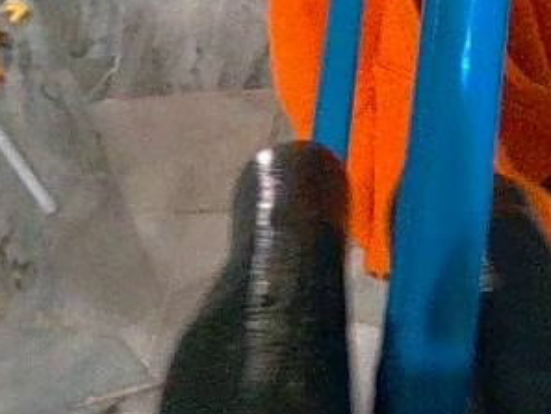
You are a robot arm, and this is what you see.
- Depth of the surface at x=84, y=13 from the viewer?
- Approx. 1318 millimetres
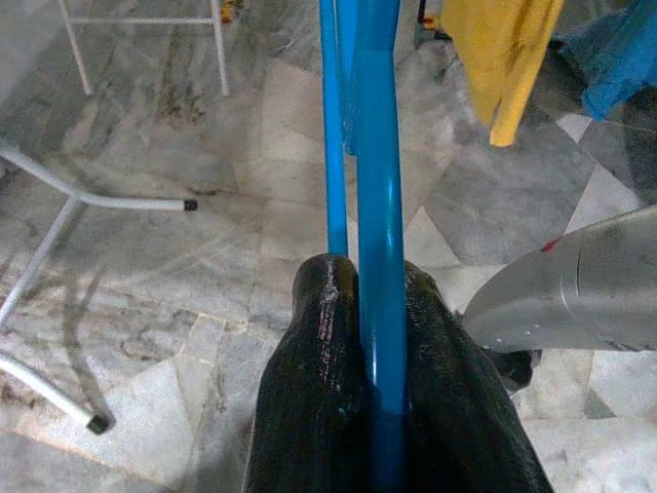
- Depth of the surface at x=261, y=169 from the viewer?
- Approx. 1005 millimetres
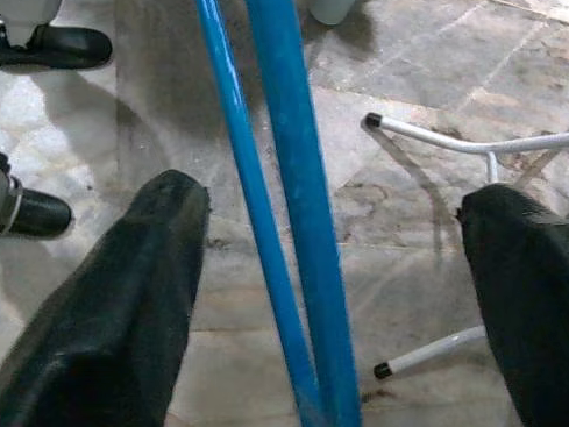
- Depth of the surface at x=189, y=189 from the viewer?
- Approx. 94 millimetres
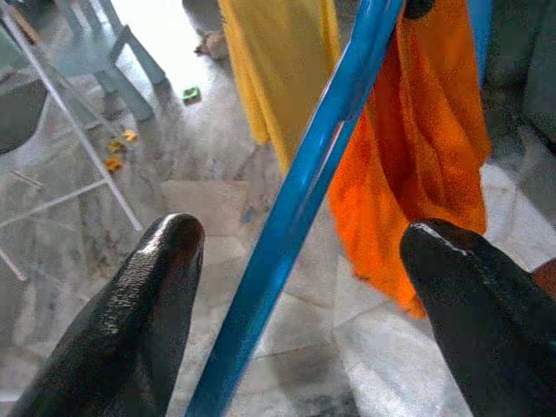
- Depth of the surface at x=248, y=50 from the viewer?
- Approx. 566 millimetres
